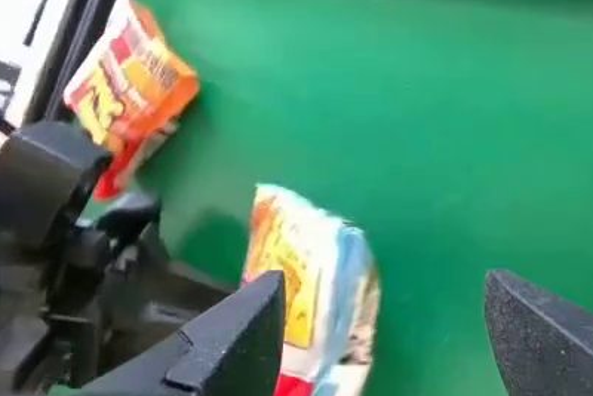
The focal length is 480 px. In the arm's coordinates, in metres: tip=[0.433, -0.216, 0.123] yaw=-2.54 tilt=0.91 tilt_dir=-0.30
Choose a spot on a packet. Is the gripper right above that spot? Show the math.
Packet: at (132, 88)
Where the gripper would land: (550, 330)
Offset right in the picture ≈ -0.240 m
Offset up in the picture ≈ 0.170 m
Picture right, in the arm's axes = (cos(yaw), sin(yaw)) = (cos(-2.54), sin(-2.54)) = (-0.824, -0.566)
Picture up, in the arm's axes = (-sin(yaw), cos(yaw)) = (0.566, -0.824)
Move = offset right * picture right + offset up * picture up = -0.240 * (-0.824, -0.566) + 0.170 * (0.566, -0.824) = (0.294, -0.004) m
Goal = tip + move = (0.433, -0.216) + (0.294, -0.004) = (0.727, -0.220) m
Length of the move = sqrt(0.294^2 + (-0.004)^2) = 0.294 m
Lined up (within 0.02 m)? 0.294 >= 0.02, so no
